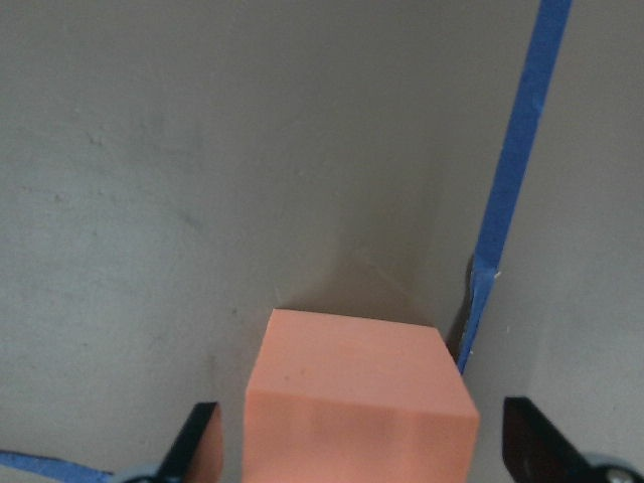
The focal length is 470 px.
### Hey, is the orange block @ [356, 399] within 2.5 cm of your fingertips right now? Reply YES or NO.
NO.

